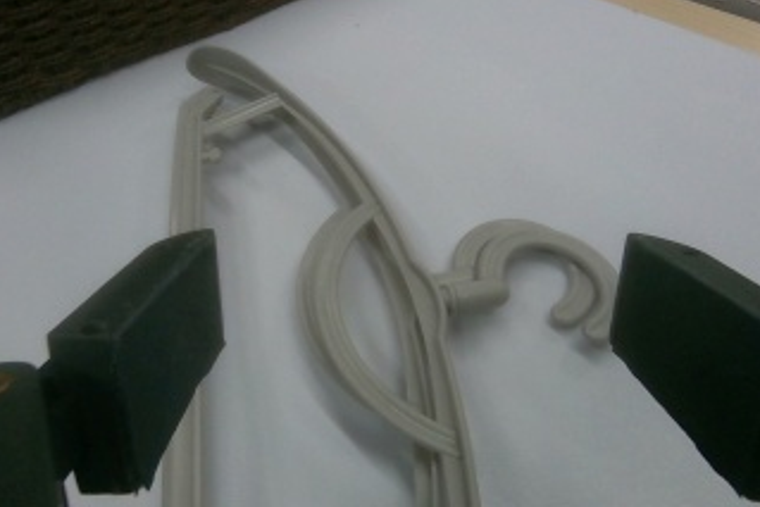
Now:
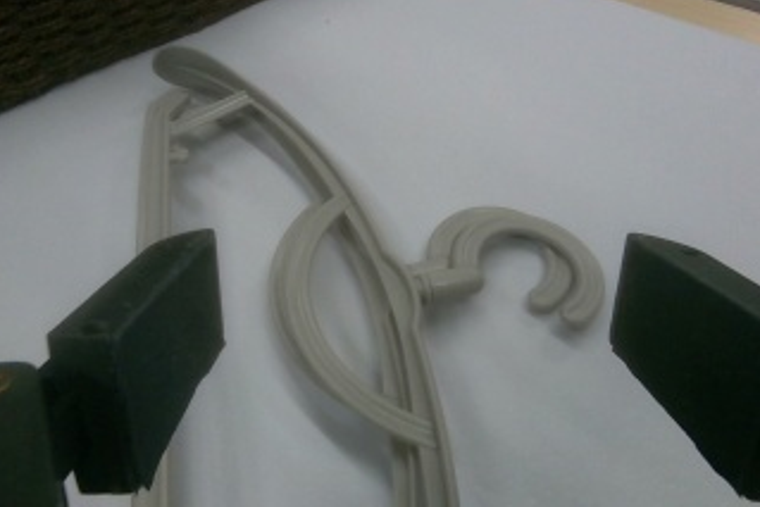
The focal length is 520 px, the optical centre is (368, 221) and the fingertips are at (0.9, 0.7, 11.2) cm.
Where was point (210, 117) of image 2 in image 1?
[242, 118]
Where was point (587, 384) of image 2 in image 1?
[607, 400]
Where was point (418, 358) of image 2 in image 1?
[442, 367]
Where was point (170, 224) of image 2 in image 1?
[201, 224]
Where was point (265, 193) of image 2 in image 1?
[295, 197]
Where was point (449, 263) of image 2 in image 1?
[474, 274]
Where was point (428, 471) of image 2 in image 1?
[451, 480]
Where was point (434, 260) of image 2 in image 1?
[460, 271]
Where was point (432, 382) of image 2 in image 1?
[456, 391]
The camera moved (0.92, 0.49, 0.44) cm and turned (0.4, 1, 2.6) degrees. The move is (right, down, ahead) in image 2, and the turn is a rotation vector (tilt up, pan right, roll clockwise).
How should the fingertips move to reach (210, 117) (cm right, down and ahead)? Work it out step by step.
Match in image 1: (242, 118)
Lens distortion: small
Corrected for the turn = (242, 118) rotated by (-0.4, -1, -2.6) degrees = (228, 127)
Disparity in x = 228 − 210 = 18 px
Pixels from centre = 228 − 368 = -140 px
Depth = (focal length × move right − pixels from centre × move ahead) / disparity = (520 × 0.92 − (-140) × 0.44) / 18 = (478.4 − (-61.6)) / 18 = 540 / 18 = 30.0 cm
Right of the camera = (x − centre x) × depth / focal length = (210 − 368) × 30.0 / 520 = -9.1 cm
Down from the camera = (y − centre y) × depth / focal length = (117 − 221) × 30.0 / 520 = -6.0 cm
Offset = (right, down, depth) − fingertips = (-9.1, -6.0, 30.0) − (0.9, 0.7, 11.2) = (-10.0, -6.7, 18.8) cm
If I closed now, would that point be between the fingertips? no
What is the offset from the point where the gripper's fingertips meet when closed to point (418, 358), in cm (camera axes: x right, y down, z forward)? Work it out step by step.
Match in image 1: (442, 367)
Lens distortion: small
Corrected for the turn = (442, 367) rotated by (-0.4, -1, -2.6) degrees = (440, 367)
Disparity in x = 440 − 418 = 22 px
Pixels from centre = 440 − 368 = 72 px
Depth = (focal length × move right − pixels from centre × move ahead) / disparity = (520 × 0.92 − 72 × 0.44) / 22 = (478.4 − 31.68) / 22 = 446.72 / 22 = 20.3 cm
Right of the camera = (x − centre x) × depth / focal length = (418 − 368) × 20.3 / 520 = 2.0 cm
Down from the camera = (y − centre y) × depth / focal length = (358 − 221) × 20.3 / 520 = 5.3 cm
Offset = (right, down, depth) − fingertips = (2.0, 5.3, 20.3) − (0.9, 0.7, 11.2) = (1.1, 4.6, 9.1) cm
If I closed now, would that point be between the fingertips? no
